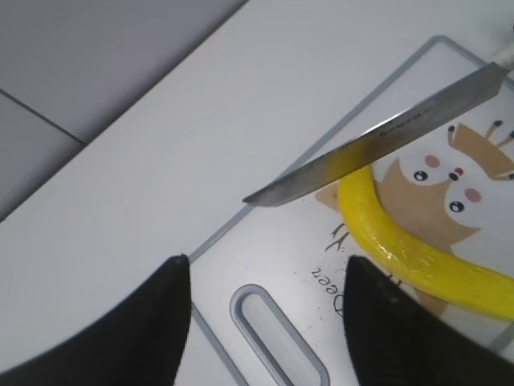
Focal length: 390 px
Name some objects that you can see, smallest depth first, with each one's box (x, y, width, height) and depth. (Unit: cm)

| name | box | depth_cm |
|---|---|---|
| yellow banana | [338, 166, 176, 154] | 29.7 |
| white cutting board | [192, 39, 322, 345] | 36.9 |

